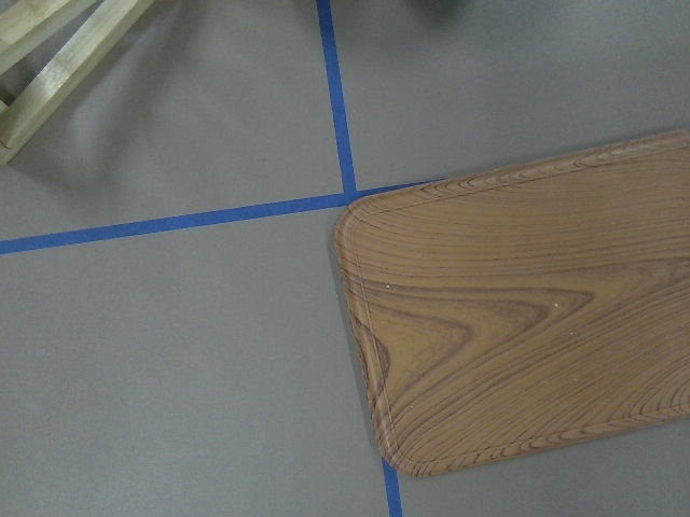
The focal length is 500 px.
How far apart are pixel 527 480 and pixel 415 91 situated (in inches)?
12.37

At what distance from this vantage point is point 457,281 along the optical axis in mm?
378

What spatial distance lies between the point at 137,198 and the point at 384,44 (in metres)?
0.222

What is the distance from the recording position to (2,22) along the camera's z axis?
0.298 m

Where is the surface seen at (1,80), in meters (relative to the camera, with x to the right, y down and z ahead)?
(-0.258, -0.136, 0.374)

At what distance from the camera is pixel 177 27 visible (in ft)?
1.246

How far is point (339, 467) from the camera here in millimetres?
388

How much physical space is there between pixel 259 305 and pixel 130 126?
167 mm

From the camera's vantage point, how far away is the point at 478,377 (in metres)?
0.381

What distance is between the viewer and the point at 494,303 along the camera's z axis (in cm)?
37.9

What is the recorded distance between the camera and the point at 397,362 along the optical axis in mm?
379

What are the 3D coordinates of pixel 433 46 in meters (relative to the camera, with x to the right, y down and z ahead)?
(0.068, -0.165, 0.384)

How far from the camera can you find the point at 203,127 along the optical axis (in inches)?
15.04

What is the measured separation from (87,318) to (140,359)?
0.051 meters

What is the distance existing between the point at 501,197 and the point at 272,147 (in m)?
0.178

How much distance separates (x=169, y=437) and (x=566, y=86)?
409 millimetres

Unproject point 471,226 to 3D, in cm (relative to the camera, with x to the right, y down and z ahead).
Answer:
(9.5, -2.6, 37.7)

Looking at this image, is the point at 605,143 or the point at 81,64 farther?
the point at 605,143

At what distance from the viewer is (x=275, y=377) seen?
0.387 m
